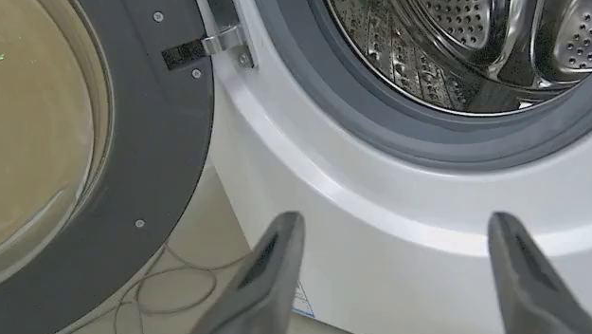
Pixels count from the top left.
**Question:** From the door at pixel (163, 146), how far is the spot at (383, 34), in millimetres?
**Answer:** 403 millimeters

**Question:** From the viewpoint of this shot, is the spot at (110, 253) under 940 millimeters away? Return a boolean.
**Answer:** true

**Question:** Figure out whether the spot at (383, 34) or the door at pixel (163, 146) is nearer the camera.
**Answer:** the door at pixel (163, 146)

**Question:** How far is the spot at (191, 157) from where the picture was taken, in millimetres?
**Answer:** 487 millimeters

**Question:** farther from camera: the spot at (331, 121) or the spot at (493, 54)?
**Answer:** the spot at (493, 54)

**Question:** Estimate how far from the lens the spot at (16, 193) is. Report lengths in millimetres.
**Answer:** 428 millimeters

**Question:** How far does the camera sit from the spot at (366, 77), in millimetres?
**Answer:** 487 millimeters

